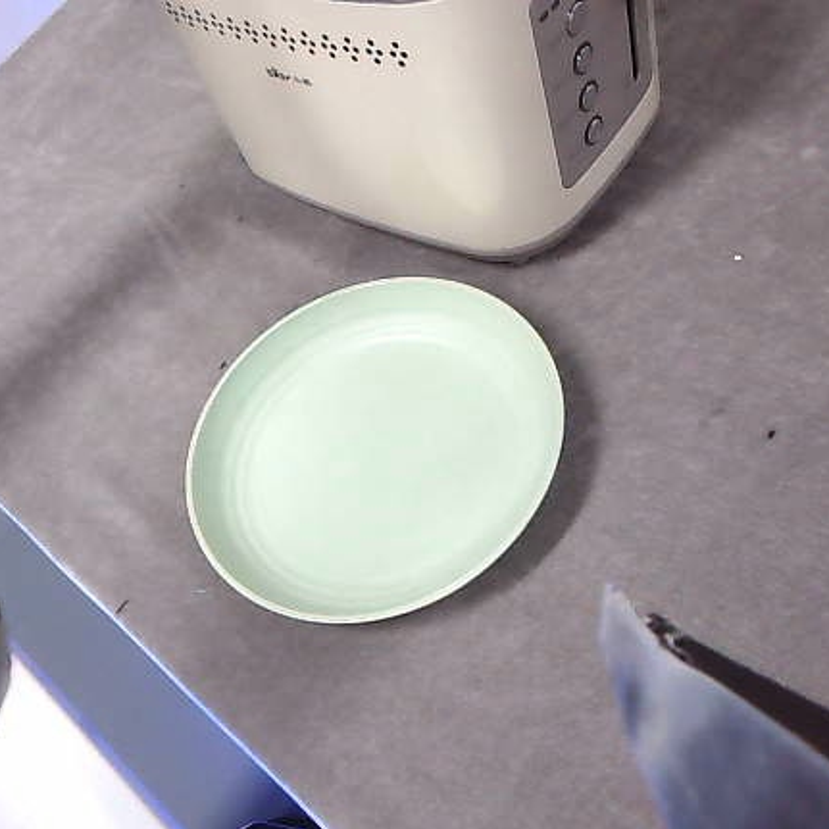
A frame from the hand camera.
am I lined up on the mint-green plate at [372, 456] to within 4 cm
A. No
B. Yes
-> A.
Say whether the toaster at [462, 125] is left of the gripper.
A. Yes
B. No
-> B.
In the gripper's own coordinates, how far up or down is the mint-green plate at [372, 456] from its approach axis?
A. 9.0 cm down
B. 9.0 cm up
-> A.
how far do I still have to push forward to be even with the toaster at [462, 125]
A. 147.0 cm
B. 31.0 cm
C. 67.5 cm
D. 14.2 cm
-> B.
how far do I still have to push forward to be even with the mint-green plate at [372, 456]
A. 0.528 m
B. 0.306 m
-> B.
